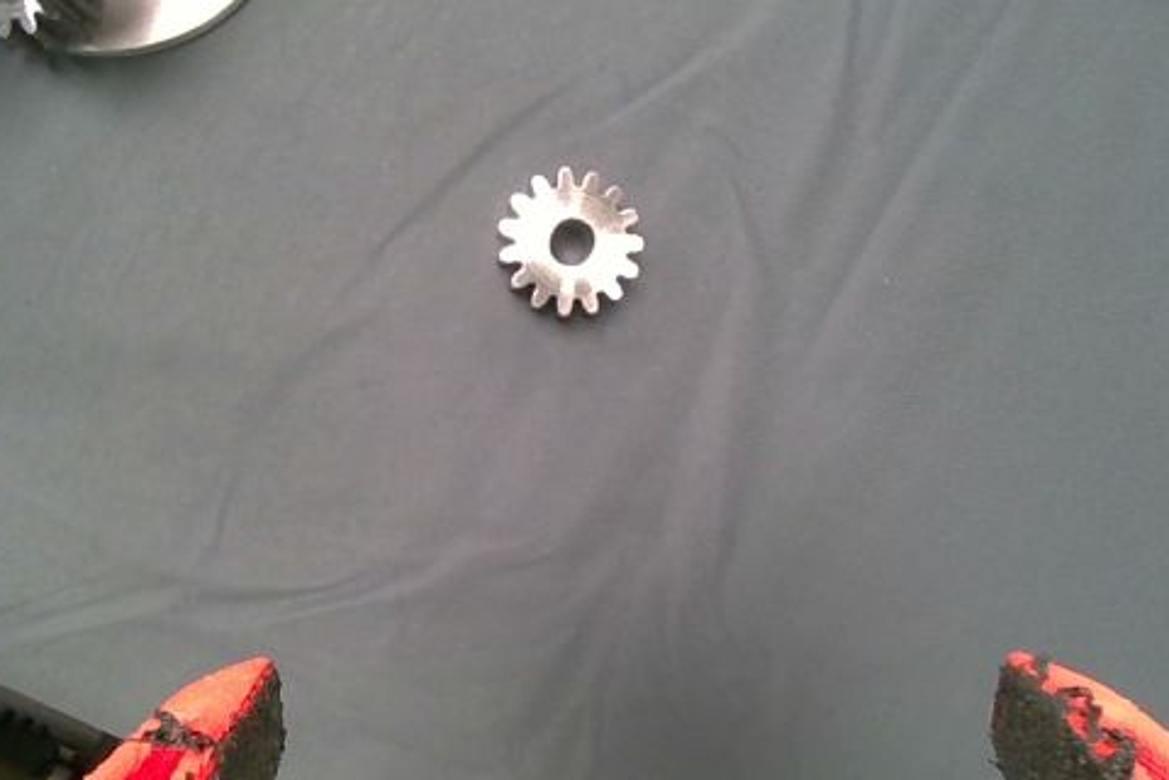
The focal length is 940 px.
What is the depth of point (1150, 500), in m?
0.389
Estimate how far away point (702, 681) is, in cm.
37.8
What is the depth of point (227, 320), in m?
0.340
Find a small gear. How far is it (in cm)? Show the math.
Pixel: (563, 218)
Edge pixels: (512, 276), (627, 207)
Apparent size = √((627 - 512)² + (276 - 207)²) = 134 px
Real size ≈ 4.7 cm
Depth = focal length × real size / apparent size = 940 × 4.7 / 134 = 33.0 cm
